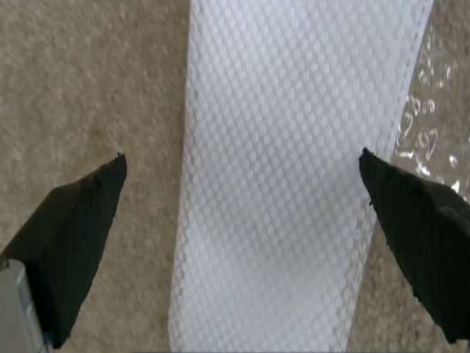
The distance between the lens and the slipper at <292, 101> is 13.8 centimetres.
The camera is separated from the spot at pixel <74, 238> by 8.5 centimetres.
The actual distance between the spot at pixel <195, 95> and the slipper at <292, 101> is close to 4.8 centimetres.
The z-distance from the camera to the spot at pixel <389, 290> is 13.9 centimetres.
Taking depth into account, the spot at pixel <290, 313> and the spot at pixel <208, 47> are 10.7 centimetres apart.
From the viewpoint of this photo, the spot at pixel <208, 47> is 14.0 centimetres away.
